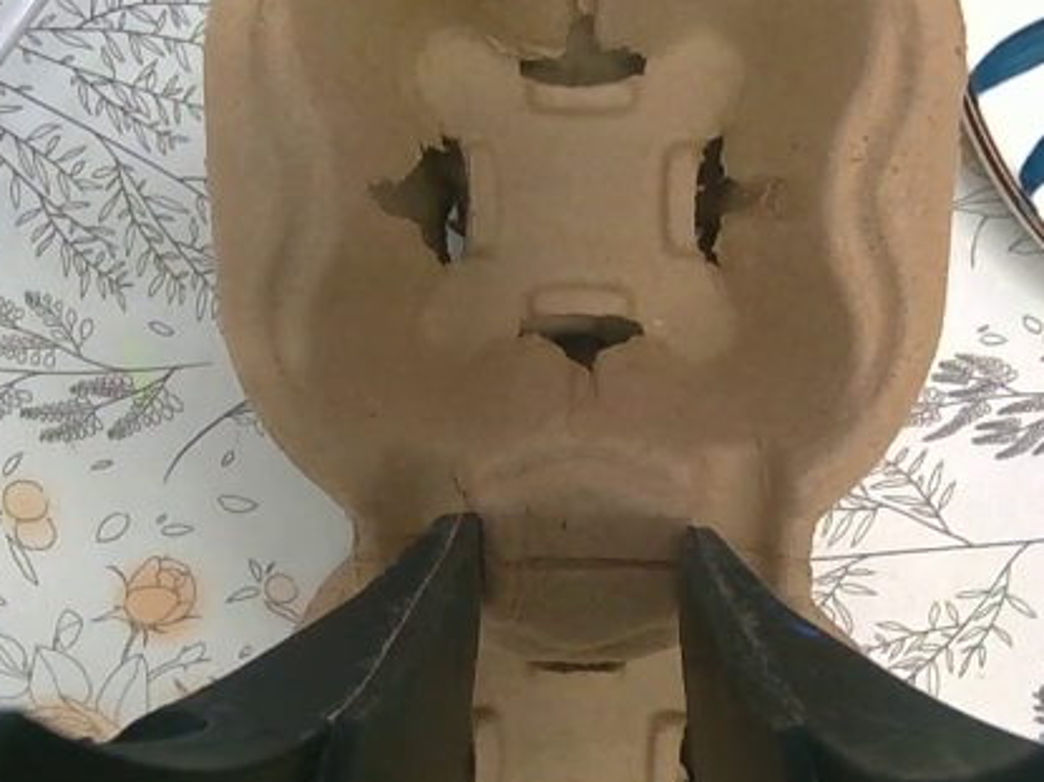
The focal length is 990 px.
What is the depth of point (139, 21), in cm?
21.8
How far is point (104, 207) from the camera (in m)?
0.224
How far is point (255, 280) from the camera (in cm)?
14.0
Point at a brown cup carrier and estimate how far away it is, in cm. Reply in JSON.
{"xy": [587, 96], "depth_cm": 16.5}
